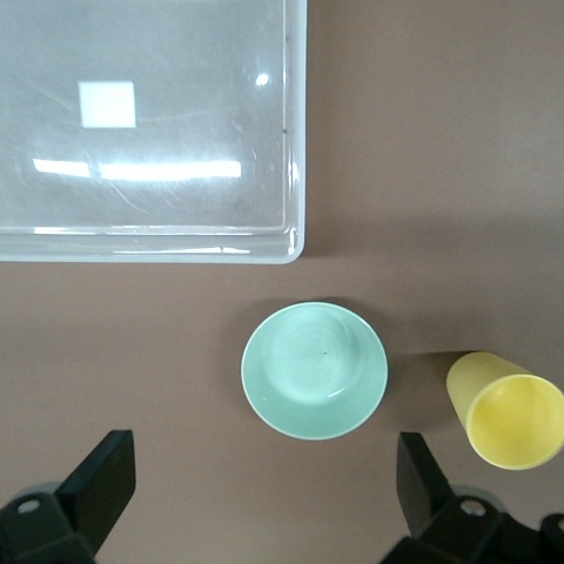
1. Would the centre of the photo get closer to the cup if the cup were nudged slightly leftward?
yes
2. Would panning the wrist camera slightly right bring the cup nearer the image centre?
yes
